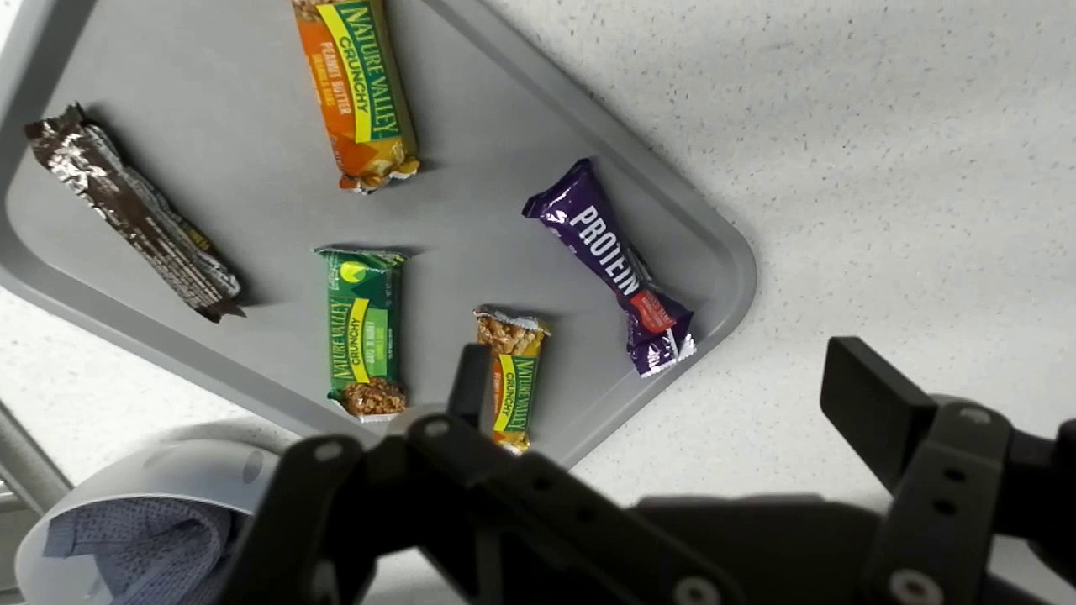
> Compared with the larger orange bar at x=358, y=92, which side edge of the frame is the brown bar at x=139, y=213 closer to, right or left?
left
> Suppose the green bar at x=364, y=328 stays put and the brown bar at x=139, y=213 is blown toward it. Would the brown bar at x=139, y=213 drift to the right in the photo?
yes
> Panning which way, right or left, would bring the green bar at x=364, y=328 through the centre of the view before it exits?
left
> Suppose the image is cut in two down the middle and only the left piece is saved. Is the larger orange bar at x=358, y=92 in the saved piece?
yes
